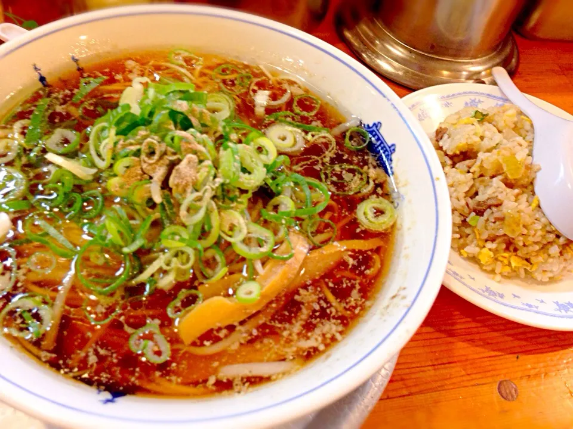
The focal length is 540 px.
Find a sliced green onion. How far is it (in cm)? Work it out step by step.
Position in the image: (98, 277)
Edge pixels: (74, 267), (126, 280)
Size in the image = √((126 - 74)² + (280 - 267)²) = 54 px
Real size ≈ 2.3 cm
Distance = focal length × real size / size in the image = 540 × 2.3 / 54 = 23.0 cm
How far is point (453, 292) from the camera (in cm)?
29.6
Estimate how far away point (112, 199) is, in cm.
25.4
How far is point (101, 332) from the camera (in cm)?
23.2
